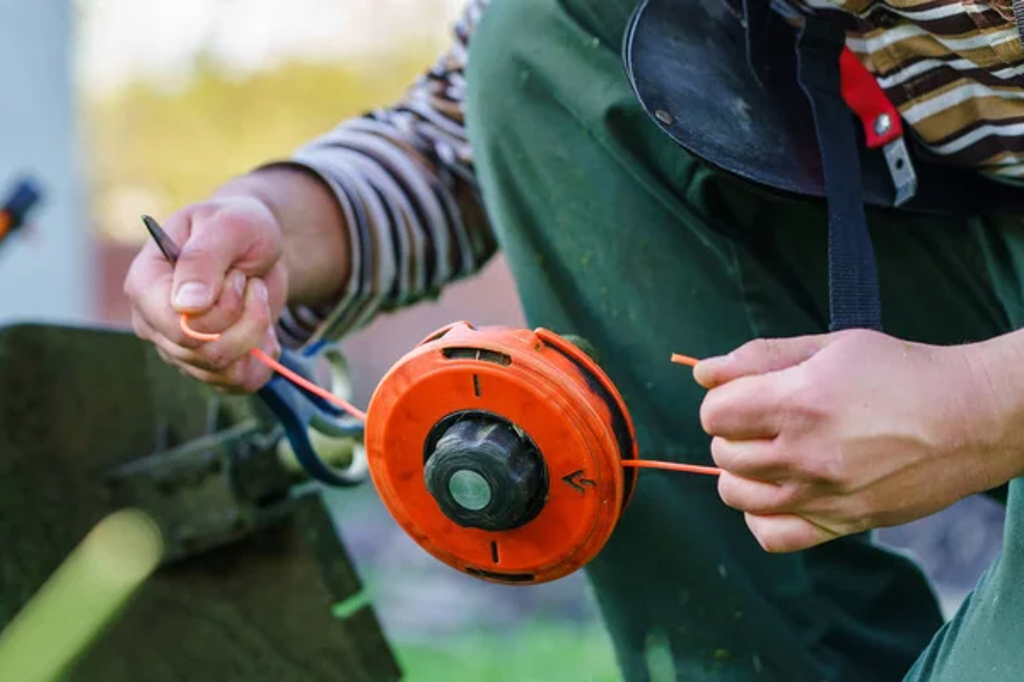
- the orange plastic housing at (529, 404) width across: 12.1 centimeters
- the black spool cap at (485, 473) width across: 5.8 centimeters
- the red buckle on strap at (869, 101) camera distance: 100.9 centimeters
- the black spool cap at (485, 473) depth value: 85.2 centimeters
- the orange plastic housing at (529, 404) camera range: 86.5 centimeters
